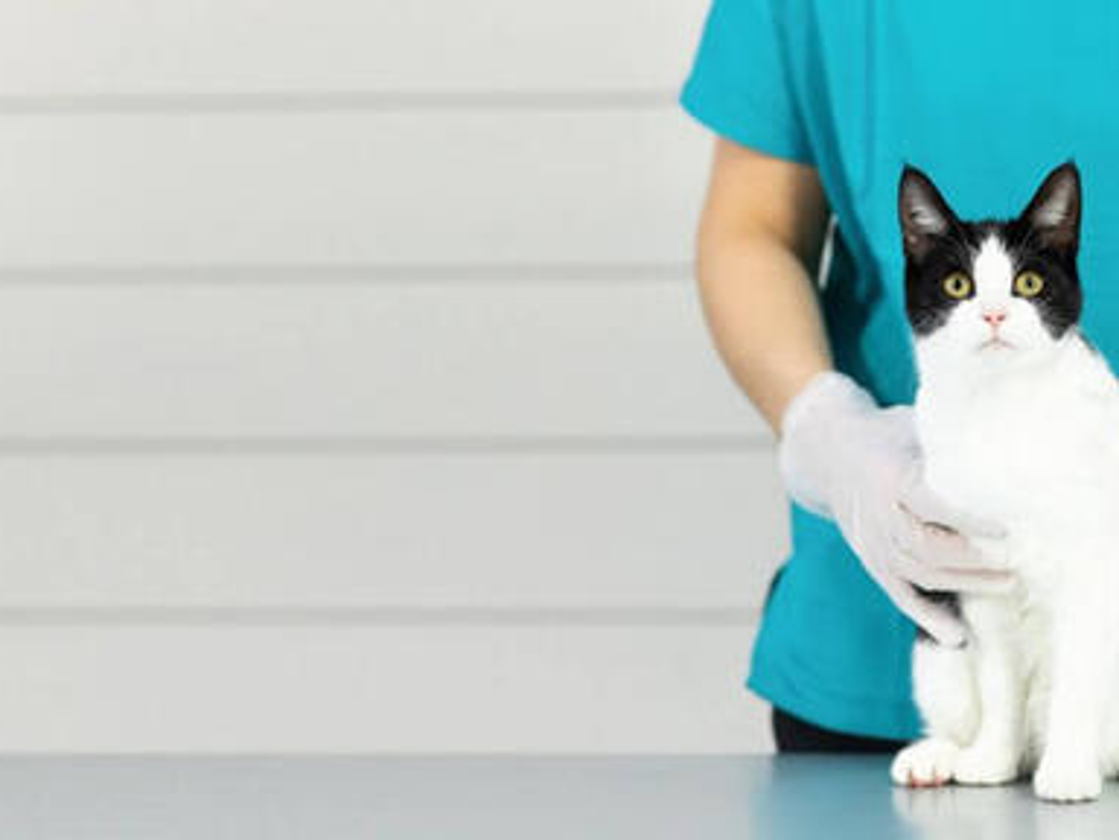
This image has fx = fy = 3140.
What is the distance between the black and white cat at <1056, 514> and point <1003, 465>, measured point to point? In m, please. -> 0.04 m.
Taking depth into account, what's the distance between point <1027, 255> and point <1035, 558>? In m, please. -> 0.18 m.
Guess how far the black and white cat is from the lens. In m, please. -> 1.77 m.
